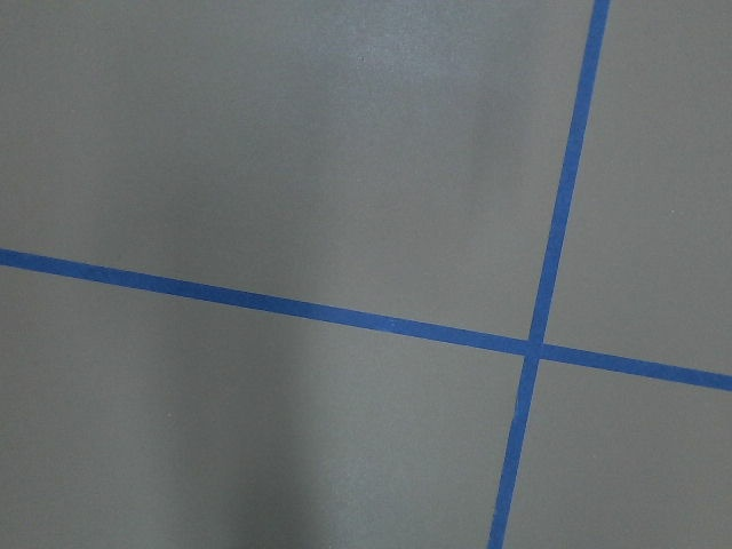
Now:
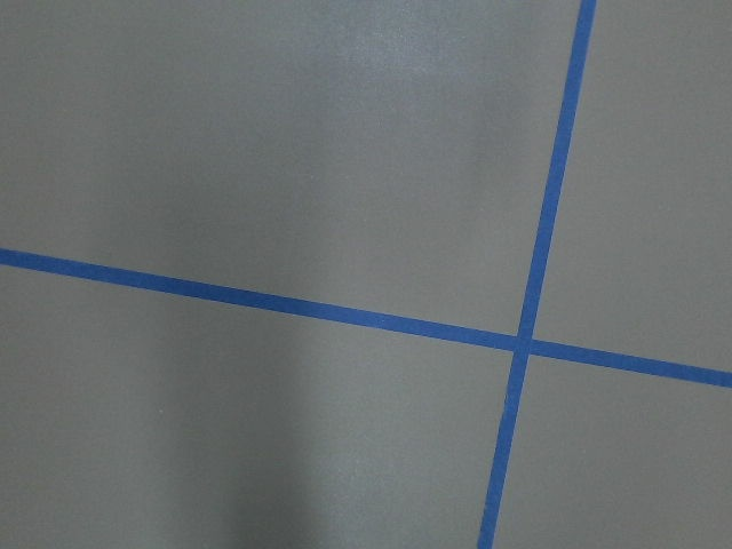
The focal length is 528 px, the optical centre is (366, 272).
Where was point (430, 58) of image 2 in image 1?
[442, 60]
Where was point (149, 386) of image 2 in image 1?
[157, 388]
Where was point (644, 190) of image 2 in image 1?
[657, 194]
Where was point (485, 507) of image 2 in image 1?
[494, 513]
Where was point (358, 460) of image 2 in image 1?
[367, 464]
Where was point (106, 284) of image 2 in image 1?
[115, 286]
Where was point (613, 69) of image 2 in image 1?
[627, 71]
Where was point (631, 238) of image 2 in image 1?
[644, 242]
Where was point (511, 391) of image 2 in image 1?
[522, 396]
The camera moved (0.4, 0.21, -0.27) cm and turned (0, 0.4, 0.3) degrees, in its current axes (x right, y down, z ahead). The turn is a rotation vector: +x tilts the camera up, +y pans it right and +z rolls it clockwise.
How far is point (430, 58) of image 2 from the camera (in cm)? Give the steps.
In image 1: (442, 60)
Lens distortion: small
With the camera's turn undone = (442, 60) rotated by (0, -0.4, -0.3) degrees = (437, 60)
Shift in x = 437 − 430 = 7 px, too small to triangulate
Estimated depth ≈ 33.0 cm
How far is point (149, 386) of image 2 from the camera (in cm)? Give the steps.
In image 1: (157, 388)
Lens distortion: small
With the camera's turn undone = (157, 388) rotated by (0, -0.4, -0.3) degrees = (153, 389)
Shift in x = 153 − 149 = 4 px, too small to triangulate
Estimated depth ≈ 33.5 cm
